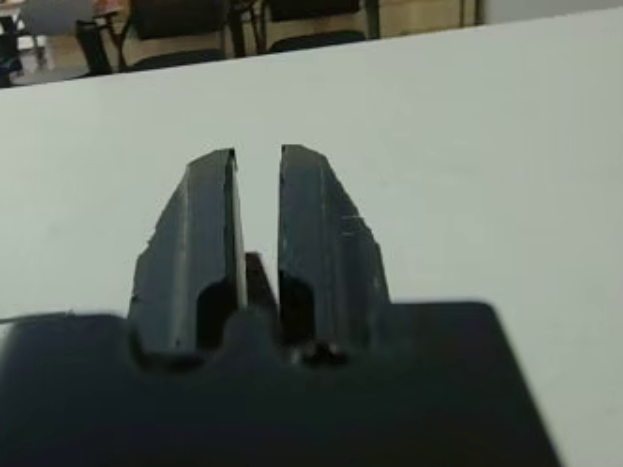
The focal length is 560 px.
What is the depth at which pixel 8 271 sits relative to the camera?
0.25 meters

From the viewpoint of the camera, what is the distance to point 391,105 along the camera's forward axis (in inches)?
16.76

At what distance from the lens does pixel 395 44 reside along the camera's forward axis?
619 millimetres

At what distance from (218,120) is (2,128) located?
0.22m

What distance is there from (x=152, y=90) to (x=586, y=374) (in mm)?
508

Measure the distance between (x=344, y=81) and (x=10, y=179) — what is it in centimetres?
29.5

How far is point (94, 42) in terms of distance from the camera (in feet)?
7.10

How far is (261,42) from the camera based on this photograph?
258.9 cm

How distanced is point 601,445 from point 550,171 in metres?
0.18

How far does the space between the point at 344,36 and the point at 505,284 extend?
2377 mm

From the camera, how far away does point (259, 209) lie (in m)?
0.29

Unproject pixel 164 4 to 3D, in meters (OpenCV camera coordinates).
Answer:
(-0.688, -1.074, 2.489)

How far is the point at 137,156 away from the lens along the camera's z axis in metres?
0.39

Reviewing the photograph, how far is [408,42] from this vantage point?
2.043 feet

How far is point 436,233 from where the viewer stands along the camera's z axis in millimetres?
250

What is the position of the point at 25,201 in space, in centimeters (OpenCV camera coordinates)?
(-17.7, -1.9, 33.1)

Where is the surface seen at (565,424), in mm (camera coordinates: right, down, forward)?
(65, 49, 153)

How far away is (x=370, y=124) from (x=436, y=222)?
0.15m
